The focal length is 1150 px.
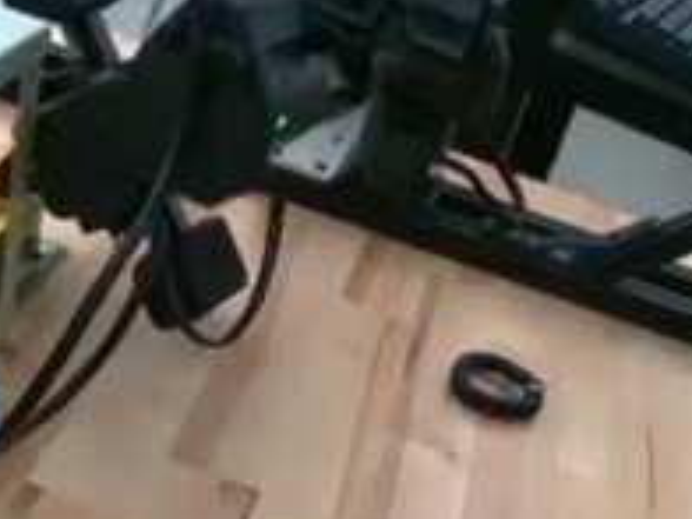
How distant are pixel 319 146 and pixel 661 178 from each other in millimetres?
460

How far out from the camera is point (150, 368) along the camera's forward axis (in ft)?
1.76

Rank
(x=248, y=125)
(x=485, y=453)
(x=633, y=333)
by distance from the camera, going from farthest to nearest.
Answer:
(x=633, y=333) → (x=485, y=453) → (x=248, y=125)

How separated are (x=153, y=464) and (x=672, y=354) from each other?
1.209 ft

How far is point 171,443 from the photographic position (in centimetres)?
49.5

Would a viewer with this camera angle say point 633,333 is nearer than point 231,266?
No

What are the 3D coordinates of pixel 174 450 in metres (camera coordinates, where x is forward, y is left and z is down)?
(0.490, 0.075, 0.083)

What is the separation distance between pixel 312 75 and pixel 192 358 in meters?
0.17

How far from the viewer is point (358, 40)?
18.49 inches

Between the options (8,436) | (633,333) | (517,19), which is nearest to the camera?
(8,436)

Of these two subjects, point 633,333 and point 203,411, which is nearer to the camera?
point 203,411

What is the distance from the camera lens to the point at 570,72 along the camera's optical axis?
1.07 meters

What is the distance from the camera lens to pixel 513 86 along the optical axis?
3.634 feet

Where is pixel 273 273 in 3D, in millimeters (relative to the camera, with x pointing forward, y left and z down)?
(652, 41, 9)

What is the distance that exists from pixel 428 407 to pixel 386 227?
186mm

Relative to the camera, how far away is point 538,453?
572mm

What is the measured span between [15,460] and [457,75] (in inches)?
13.69

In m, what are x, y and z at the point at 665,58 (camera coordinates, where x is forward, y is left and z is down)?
(1.037, -0.281, -0.175)

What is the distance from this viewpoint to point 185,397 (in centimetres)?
52.7

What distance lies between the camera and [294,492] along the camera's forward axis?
0.49 m

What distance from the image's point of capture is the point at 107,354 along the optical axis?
19.78 inches

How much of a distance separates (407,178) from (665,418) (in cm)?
21.7

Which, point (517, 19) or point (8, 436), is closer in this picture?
point (8, 436)
